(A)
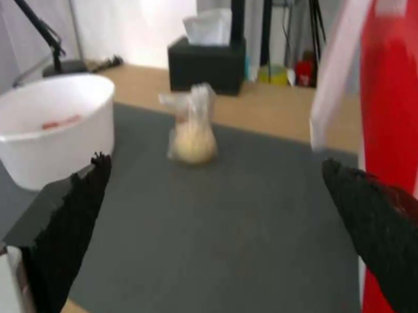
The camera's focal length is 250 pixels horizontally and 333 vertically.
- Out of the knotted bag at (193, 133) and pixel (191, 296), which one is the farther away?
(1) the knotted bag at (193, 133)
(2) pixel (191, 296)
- 1
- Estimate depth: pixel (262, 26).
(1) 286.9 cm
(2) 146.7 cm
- 2
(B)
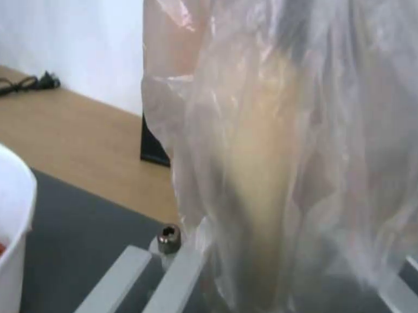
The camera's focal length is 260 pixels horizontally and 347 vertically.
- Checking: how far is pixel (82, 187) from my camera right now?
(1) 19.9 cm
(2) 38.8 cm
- 2
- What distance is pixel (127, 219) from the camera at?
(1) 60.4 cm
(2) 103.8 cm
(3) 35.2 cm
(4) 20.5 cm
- 3
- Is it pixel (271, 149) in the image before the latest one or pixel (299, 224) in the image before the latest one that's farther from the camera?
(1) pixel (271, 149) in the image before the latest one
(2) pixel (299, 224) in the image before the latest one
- 1
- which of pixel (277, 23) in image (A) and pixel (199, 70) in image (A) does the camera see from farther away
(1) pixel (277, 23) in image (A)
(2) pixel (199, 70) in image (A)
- 1
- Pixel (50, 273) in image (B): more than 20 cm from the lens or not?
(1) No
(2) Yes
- 2
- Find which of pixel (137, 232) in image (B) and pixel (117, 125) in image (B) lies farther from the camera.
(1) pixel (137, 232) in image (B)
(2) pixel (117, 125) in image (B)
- 2
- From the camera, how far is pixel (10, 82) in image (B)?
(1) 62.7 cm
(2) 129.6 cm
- 1
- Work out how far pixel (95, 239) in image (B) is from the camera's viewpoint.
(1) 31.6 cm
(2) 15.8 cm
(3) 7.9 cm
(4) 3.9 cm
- 1
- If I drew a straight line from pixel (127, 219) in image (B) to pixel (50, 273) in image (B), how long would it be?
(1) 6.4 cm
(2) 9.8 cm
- 2
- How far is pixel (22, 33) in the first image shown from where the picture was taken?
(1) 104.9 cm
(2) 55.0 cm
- 1
